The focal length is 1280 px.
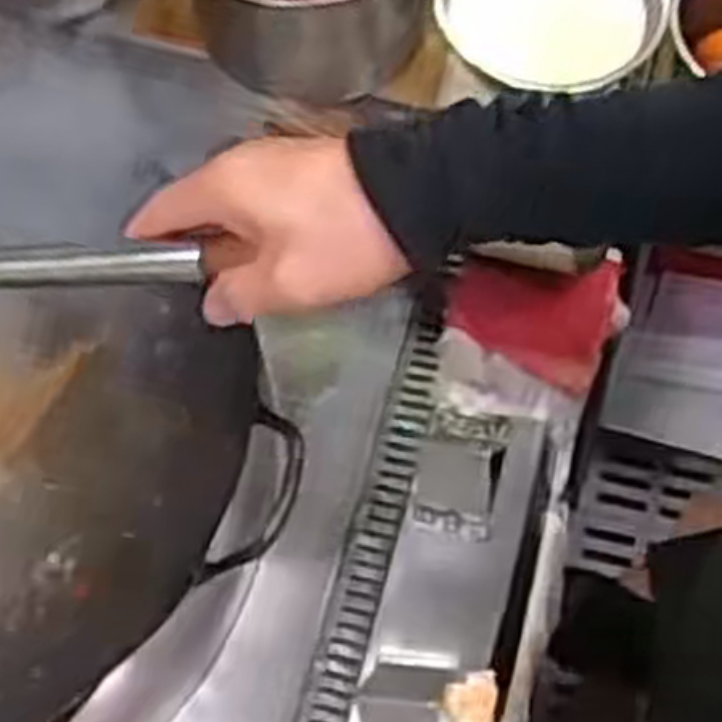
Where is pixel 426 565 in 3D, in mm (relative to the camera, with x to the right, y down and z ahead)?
(43, 132, 830)

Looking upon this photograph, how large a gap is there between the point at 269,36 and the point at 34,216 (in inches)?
13.07

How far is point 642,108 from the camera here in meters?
0.554

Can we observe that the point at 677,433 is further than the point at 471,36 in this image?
Yes

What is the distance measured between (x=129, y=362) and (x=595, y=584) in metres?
0.881

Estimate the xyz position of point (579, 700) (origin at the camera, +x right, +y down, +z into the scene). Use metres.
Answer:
(0.264, 0.410, 1.531)

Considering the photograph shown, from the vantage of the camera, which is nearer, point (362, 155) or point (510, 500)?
point (362, 155)

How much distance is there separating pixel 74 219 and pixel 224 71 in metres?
0.313

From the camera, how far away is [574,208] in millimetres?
574

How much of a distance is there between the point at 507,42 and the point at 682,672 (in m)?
0.452

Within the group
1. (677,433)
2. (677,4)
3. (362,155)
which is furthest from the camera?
(677,433)

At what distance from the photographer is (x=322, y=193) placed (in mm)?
544

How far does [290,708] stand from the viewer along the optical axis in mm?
878

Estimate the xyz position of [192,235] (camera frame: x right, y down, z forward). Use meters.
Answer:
(-0.077, -0.058, 0.597)

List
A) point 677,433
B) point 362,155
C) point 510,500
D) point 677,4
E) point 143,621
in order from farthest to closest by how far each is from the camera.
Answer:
point 677,433
point 677,4
point 510,500
point 143,621
point 362,155

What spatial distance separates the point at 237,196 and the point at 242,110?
1.602 ft

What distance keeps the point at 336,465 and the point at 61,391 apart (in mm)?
240

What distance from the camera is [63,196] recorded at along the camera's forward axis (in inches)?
29.29

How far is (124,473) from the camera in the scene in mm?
830

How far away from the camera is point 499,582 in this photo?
2.683 ft

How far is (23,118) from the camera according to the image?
0.723 metres

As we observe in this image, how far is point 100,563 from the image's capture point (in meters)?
0.791

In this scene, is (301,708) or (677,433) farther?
(677,433)
